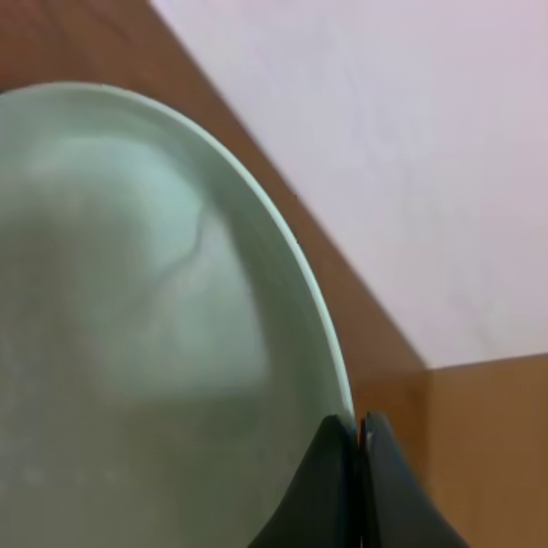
> How far off are the gripper fingertips from the mint-green plate located at (168, 420)? Give it in mm. Digits only.
46
